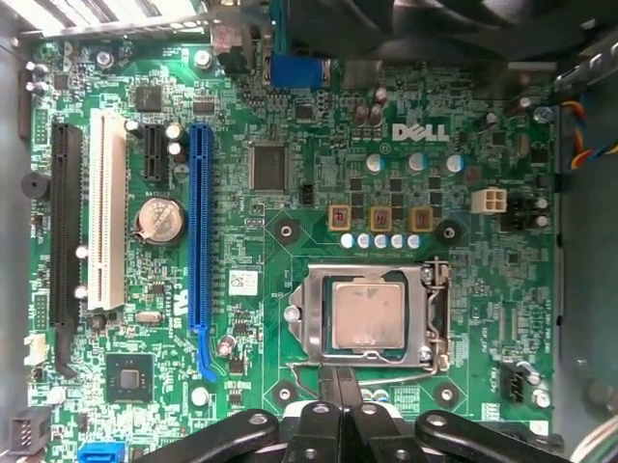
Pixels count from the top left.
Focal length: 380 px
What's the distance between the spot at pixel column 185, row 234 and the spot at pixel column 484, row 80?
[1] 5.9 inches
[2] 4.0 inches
1
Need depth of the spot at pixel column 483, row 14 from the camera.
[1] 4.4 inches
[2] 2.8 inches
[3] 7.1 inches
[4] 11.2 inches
1
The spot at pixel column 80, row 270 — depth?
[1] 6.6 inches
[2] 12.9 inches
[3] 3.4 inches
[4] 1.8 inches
1
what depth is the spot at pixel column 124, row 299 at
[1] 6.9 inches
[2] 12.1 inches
1
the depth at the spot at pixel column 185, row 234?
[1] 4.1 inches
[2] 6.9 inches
2
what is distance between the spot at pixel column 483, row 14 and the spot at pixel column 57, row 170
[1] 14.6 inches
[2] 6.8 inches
2
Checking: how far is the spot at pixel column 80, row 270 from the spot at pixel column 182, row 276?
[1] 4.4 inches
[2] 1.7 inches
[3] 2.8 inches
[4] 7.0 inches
2
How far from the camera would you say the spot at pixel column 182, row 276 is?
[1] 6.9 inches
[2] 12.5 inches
1
